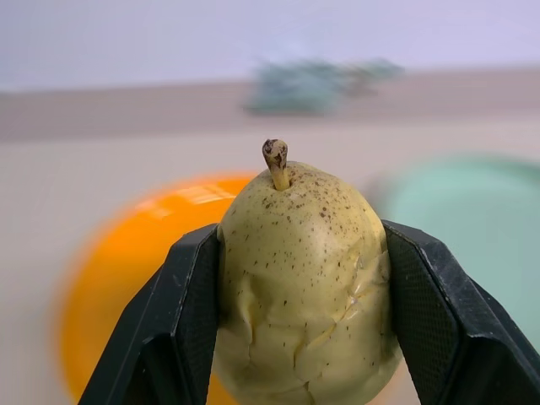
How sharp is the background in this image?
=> Blurred and out of focus.
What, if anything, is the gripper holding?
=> The gripper is holding a pale yellow pear with brown speckles.
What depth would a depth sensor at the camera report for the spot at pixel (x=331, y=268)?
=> 7.6 cm
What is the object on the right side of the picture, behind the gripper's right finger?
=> It is a blurry, pale green, rounded object that resembles a plate.
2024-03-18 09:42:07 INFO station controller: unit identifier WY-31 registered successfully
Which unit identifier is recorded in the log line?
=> The recorded unit identifier is WY-31.
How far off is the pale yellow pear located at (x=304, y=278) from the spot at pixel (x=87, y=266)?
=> 18.4 cm
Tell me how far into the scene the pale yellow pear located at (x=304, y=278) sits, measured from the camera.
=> 7.4 cm
